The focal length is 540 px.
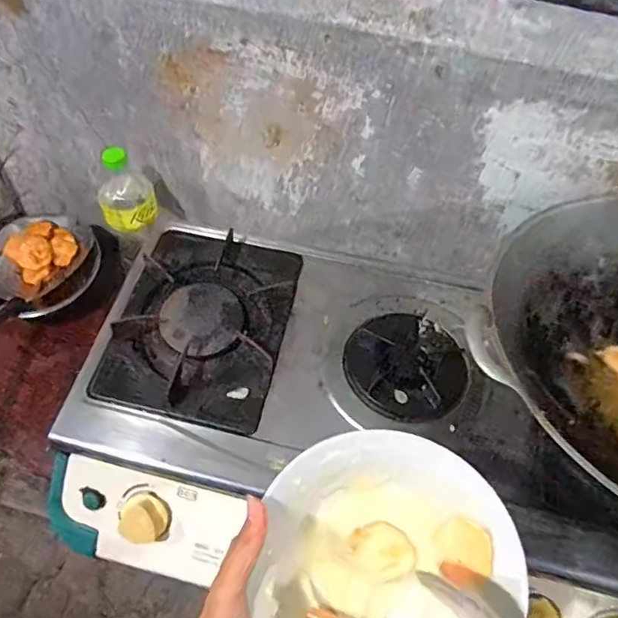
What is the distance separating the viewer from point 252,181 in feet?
2.519

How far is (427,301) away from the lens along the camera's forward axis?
2.278 feet

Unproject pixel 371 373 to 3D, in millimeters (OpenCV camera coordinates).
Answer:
(69, 74, 628)

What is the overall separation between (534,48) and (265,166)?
13.34 inches

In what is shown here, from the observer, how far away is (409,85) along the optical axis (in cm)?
60.2

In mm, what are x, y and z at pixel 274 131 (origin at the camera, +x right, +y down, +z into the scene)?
(-46, -221, 689)

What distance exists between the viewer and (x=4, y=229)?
0.850 meters

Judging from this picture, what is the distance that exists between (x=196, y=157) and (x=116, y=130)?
4.85 inches

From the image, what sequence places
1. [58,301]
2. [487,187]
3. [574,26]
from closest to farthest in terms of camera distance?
[574,26] → [487,187] → [58,301]

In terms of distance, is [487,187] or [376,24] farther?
[487,187]

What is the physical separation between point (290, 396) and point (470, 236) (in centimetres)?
33.2

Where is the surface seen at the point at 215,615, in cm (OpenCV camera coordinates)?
(-5.4, 17.4, 30.0)

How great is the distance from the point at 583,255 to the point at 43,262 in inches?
29.08

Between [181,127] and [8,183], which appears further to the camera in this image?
[8,183]

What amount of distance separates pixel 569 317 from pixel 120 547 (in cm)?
55.8

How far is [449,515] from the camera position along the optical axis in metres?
0.358

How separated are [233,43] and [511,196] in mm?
369

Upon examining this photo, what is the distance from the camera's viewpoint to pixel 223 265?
2.253 ft

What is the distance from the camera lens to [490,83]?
0.580 metres

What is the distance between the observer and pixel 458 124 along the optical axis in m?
0.623

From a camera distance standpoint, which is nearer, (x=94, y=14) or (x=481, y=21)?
(x=481, y=21)

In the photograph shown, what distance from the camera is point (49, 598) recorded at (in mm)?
1286

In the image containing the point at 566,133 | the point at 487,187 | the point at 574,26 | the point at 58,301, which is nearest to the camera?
the point at 574,26
